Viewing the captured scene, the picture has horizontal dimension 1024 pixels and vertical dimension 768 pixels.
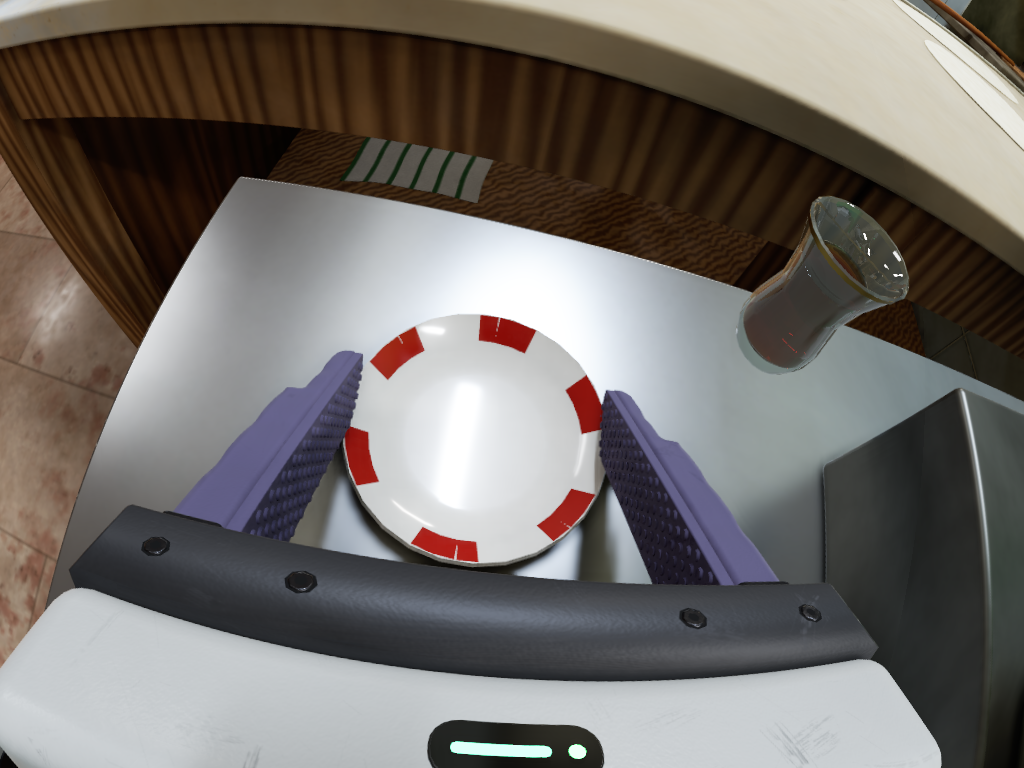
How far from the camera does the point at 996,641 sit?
0.106 metres

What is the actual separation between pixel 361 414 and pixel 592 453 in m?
0.091

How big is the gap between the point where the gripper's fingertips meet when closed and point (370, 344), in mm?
57

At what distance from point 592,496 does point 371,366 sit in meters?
0.099

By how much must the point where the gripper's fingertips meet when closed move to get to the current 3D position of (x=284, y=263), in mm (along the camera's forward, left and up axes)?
(28, 99, 65)

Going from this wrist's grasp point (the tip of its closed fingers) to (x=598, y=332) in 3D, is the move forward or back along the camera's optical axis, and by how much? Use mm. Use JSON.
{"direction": "forward", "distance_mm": 38}

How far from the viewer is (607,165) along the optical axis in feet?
1.185

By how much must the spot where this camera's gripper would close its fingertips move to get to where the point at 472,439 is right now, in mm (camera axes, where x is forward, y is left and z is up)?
(-1, 4, -16)

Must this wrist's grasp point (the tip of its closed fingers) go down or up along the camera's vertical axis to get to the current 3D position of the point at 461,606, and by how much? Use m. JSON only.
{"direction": "down", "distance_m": 0.025}

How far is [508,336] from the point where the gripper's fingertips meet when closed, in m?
0.031

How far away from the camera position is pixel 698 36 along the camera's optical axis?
0.869ft

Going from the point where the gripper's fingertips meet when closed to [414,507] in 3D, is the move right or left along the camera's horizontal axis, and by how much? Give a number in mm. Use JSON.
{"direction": "left", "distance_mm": 24}

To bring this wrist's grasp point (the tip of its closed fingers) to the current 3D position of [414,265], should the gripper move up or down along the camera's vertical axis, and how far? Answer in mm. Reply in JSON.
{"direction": "up", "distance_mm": 63}

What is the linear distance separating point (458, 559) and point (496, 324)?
9.8 cm

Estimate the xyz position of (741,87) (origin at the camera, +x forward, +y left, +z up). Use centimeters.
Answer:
(26.1, -13.8, 17.8)

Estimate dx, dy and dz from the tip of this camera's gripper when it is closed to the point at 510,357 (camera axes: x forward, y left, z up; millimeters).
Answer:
(14, -11, 17)

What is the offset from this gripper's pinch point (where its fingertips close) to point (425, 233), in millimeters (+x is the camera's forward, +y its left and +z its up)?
(49, 32, 82)

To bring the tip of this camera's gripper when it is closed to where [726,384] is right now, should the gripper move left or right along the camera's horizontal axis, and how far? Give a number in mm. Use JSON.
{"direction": "right", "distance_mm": 118}

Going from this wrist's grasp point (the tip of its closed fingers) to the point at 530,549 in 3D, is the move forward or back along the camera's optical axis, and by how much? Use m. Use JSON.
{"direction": "back", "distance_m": 0.027}

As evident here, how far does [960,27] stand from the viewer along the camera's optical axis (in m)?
0.830
